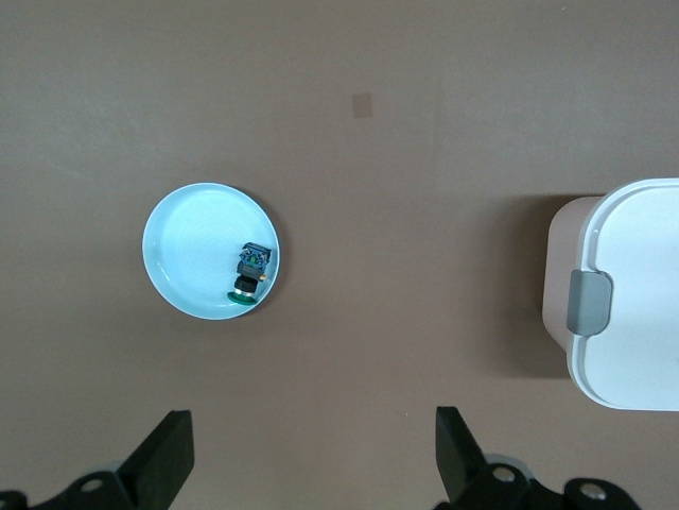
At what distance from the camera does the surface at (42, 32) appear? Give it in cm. Around 52.0 centimetres.
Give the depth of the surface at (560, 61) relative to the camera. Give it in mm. Around 498 millimetres.
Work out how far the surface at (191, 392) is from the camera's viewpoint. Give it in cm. Around 60.5 centimetres.
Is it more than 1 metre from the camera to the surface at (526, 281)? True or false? False.
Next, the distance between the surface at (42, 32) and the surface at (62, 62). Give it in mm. Around 40 millimetres.
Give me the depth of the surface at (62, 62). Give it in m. Around 0.526 metres.
